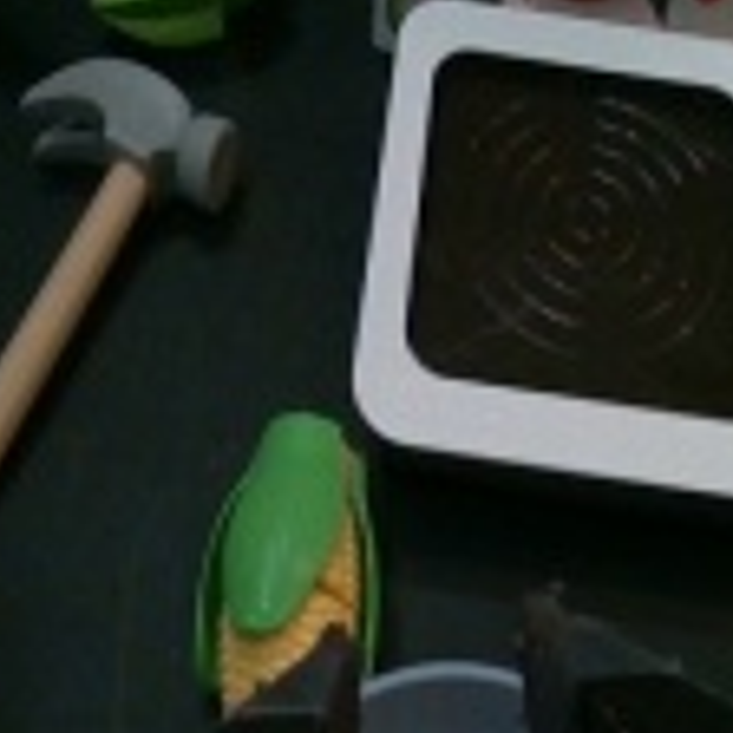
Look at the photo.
1. Which has the lower depth value, pixel (376, 323) or pixel (284, 271)?
Pixel (376, 323).
2. Tell me the distance from the viewpoint to pixel (409, 513). [cm]
32.6 cm.
3. How far from the camera would you say pixel (42, 559) is, in cm?
32.1 cm.
4. Estimate depth: pixel (454, 507). [cm]
32.7 cm.
5. depth from camera for pixel (49, 199)
[cm]
39.1 cm.
6. Range to pixel (481, 81), in cm?
36.8 cm.
7. what's the real distance pixel (409, 513) to pixel (376, 323)
[cm]
4.7 cm.
